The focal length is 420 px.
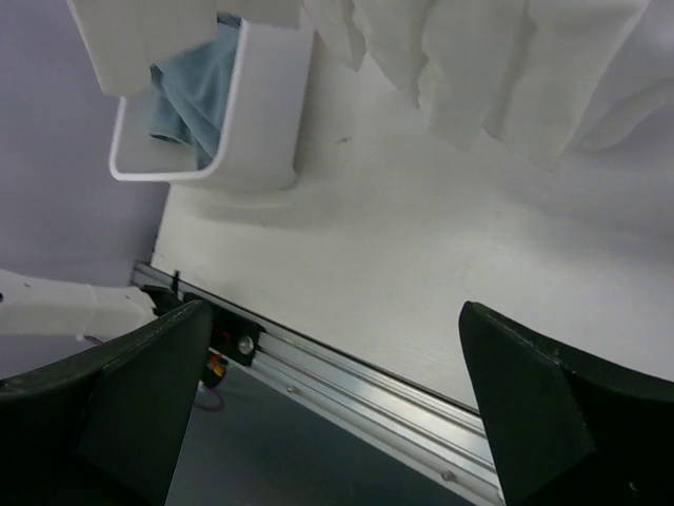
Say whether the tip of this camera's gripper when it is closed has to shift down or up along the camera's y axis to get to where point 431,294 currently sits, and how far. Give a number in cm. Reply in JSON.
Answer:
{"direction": "down", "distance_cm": 3.4}

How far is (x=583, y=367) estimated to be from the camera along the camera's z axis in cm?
8.3

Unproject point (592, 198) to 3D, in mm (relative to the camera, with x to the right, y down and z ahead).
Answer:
(263, -54, 420)

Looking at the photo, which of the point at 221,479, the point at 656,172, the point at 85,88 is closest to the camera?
the point at 656,172

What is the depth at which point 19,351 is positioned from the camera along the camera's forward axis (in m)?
0.736

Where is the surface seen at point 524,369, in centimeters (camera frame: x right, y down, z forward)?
(4.4, 2.7, 9.5)

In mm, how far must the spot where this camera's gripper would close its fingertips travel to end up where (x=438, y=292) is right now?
373

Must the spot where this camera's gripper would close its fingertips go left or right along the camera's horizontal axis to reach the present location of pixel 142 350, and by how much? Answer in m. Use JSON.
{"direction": "left", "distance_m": 0.044}

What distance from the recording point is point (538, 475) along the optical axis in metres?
0.089

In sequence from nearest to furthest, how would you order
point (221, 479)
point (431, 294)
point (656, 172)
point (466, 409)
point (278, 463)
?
point (656, 172) < point (466, 409) < point (431, 294) < point (278, 463) < point (221, 479)

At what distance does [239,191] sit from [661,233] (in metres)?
0.551

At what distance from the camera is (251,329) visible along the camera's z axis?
656mm

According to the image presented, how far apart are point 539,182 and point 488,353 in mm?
392

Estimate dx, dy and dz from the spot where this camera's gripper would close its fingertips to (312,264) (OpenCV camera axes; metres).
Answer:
(-0.030, 0.000, 0.463)

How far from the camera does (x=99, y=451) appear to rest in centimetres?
8.2

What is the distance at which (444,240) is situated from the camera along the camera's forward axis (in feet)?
1.652

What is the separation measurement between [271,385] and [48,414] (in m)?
0.587

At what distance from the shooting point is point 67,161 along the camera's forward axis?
73.1 centimetres

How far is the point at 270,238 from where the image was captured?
66.7 cm

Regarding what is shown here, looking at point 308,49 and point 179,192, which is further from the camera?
point 179,192

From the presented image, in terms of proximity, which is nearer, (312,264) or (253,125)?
(253,125)

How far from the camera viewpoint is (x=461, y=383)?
0.468 m

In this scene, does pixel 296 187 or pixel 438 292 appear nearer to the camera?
pixel 438 292

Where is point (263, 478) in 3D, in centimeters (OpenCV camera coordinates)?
(-10.5, 33.6, 61.1)

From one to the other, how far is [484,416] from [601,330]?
0.353 metres

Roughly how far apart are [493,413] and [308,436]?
0.514 m

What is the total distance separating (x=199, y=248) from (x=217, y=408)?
28.4 cm
